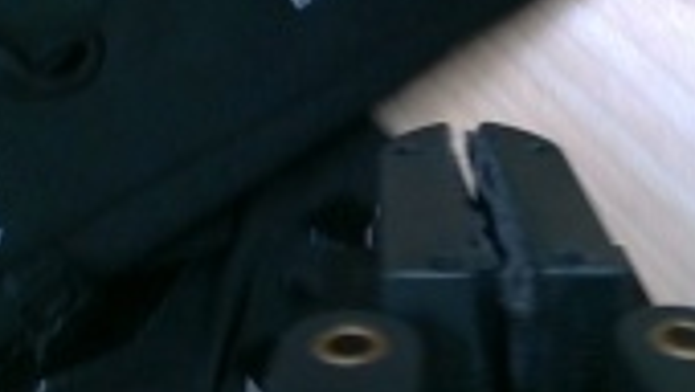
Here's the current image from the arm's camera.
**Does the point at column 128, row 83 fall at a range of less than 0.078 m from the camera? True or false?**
false

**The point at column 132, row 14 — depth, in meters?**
around 0.180 m

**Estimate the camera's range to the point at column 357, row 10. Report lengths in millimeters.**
around 181 mm

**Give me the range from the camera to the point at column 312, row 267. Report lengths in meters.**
around 0.169 m

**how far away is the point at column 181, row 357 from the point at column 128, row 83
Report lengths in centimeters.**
around 5.4 cm

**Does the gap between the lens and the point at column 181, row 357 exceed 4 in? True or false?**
true

